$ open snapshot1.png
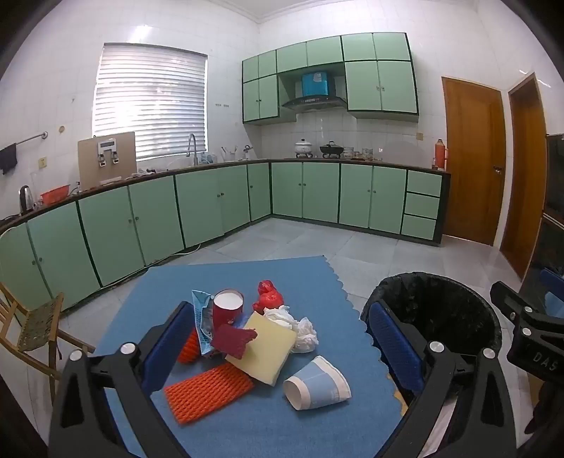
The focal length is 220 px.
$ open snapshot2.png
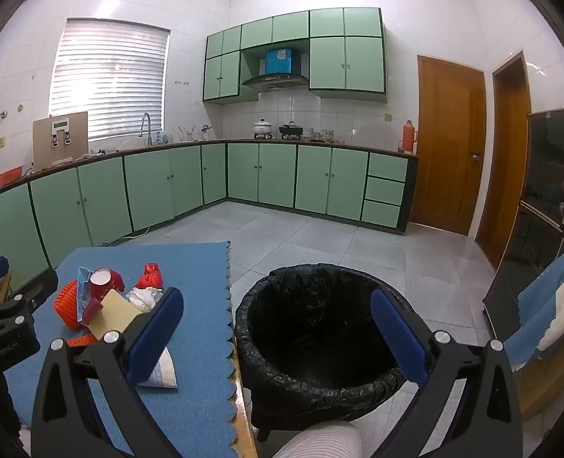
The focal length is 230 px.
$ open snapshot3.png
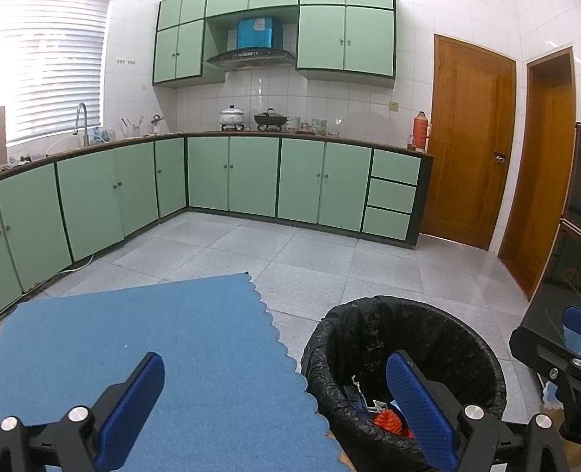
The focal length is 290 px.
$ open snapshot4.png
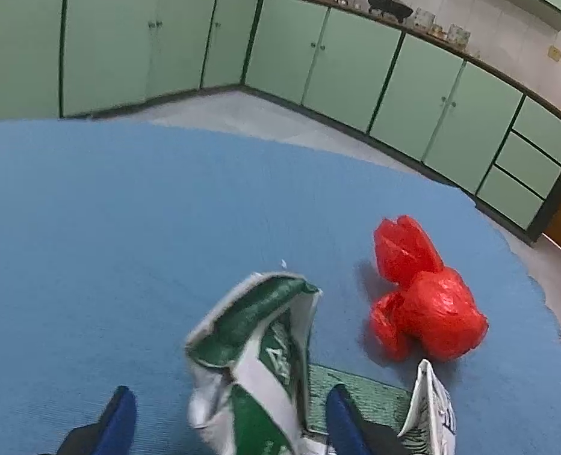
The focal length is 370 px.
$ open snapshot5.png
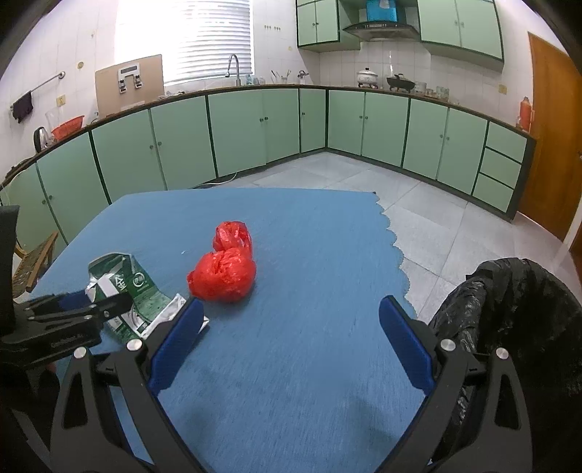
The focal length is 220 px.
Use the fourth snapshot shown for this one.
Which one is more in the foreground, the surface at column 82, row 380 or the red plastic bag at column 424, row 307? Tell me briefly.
Pretty sure it's the surface at column 82, row 380.
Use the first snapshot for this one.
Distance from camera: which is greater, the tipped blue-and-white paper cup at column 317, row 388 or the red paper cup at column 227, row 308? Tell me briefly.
The red paper cup is farther.
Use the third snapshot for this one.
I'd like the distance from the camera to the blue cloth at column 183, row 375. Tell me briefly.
Around 1.1ft.
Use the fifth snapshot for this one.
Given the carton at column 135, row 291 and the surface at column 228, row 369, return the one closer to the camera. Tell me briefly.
The surface at column 228, row 369 is closest.
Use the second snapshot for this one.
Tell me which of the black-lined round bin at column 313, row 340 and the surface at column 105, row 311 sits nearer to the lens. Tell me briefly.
It's the surface at column 105, row 311.
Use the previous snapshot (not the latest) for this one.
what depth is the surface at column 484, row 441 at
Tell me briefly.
It's 0.5ft away.
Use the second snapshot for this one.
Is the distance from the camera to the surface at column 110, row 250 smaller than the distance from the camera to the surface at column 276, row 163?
yes
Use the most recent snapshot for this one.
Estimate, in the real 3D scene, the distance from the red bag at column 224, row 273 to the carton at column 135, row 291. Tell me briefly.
Just about 0.3ft.
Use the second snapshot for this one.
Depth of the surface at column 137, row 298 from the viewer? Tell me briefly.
That's 1.1ft.
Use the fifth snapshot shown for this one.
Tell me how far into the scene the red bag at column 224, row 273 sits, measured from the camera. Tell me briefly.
About 0.6ft.
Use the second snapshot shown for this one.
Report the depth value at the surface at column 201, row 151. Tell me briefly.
Roughly 7.3ft.
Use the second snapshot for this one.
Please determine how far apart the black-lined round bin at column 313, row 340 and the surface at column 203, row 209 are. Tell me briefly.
7.4ft
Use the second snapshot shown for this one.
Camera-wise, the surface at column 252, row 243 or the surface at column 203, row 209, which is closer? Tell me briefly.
That would be the surface at column 252, row 243.
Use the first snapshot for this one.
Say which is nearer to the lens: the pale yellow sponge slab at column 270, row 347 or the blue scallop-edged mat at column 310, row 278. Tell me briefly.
It looks like the pale yellow sponge slab is nearer.
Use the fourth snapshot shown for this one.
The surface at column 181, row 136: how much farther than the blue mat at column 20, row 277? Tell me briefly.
My estimate is 0.6ft.
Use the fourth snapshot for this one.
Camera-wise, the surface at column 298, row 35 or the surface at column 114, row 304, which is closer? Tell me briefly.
Should be the surface at column 114, row 304.
